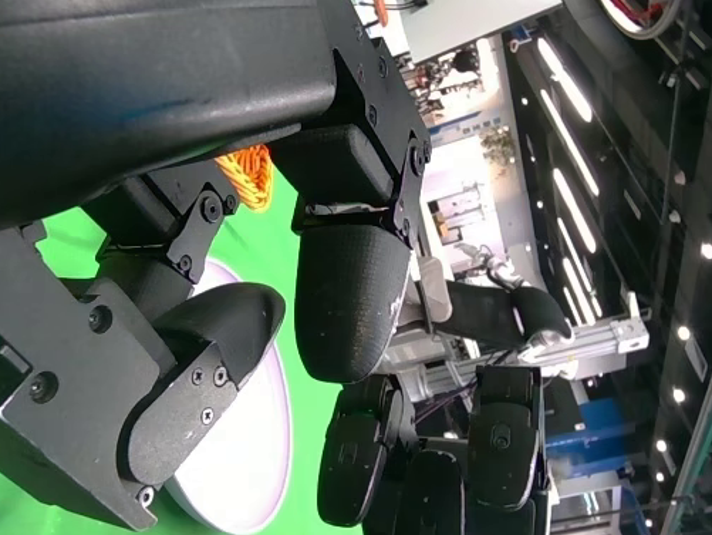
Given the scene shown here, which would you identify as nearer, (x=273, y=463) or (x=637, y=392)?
(x=273, y=463)

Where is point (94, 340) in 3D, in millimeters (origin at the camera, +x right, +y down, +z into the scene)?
(-38, 10, 79)

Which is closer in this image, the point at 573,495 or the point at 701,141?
the point at 701,141

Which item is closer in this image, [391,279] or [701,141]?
[391,279]

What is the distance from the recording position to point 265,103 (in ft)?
0.242

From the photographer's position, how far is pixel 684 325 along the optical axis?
4.701 m

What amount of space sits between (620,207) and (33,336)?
5.768 meters

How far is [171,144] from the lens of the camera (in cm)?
6.6

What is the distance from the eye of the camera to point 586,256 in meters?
5.370

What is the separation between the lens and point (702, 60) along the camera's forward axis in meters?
3.873

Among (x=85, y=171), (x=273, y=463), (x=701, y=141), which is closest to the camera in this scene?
(x=85, y=171)

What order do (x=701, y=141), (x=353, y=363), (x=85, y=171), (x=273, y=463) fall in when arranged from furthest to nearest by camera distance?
(x=701, y=141) → (x=273, y=463) → (x=353, y=363) → (x=85, y=171)

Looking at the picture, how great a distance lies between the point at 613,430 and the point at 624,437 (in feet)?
0.382

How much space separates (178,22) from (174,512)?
1.115 ft

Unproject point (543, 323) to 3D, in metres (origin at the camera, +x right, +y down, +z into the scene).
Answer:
(0.701, 0.209, 2.094)

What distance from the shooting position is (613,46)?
4597 millimetres

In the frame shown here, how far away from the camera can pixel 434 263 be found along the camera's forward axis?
205.4 centimetres

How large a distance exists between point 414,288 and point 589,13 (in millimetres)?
3906

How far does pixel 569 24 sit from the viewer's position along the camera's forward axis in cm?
480.9

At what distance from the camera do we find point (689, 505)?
16.407 feet

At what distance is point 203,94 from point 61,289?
0.034m

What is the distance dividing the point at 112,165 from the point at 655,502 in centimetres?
600.3

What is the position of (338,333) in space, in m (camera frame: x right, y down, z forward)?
(-0.003, 0.013, 0.112)
